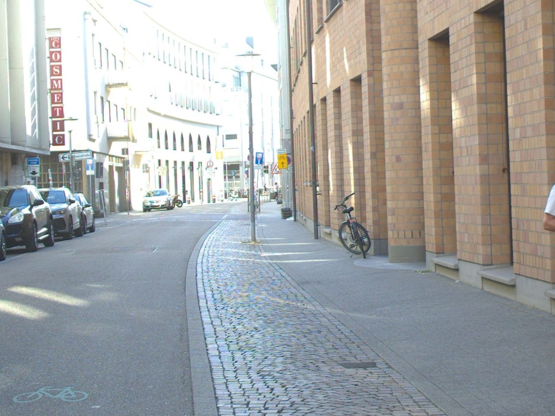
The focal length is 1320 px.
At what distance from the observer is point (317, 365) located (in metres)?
11.3

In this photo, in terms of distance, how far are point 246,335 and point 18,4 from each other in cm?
3626

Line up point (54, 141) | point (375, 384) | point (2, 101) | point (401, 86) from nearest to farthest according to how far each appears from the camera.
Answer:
point (375, 384)
point (401, 86)
point (2, 101)
point (54, 141)

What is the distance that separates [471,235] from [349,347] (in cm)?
564

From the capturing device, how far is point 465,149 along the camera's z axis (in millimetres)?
19372

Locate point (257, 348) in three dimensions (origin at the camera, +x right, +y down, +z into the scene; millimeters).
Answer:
(-189, 1287, 12170)

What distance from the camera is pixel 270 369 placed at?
1102cm

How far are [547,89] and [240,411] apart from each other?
6.10m

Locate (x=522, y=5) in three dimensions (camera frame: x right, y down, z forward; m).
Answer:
(2.71, -2.22, 14.55)

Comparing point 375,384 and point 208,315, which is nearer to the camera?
point 375,384

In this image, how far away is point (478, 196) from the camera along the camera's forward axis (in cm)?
1715

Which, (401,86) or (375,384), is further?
(401,86)

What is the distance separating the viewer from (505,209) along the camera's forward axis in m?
16.4

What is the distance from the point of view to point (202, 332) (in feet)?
44.5

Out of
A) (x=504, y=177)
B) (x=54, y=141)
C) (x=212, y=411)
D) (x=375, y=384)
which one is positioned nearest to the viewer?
(x=212, y=411)

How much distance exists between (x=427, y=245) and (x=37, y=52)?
32.1 metres

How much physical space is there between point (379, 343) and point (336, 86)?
19.6 metres

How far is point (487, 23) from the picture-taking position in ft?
53.6

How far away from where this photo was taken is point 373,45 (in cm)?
2503

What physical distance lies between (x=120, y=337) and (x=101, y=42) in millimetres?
57624

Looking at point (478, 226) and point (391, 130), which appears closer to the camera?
point (478, 226)

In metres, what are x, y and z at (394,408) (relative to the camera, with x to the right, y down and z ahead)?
(0.80, 1.37, 9.05)

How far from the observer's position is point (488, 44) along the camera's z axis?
53.6ft
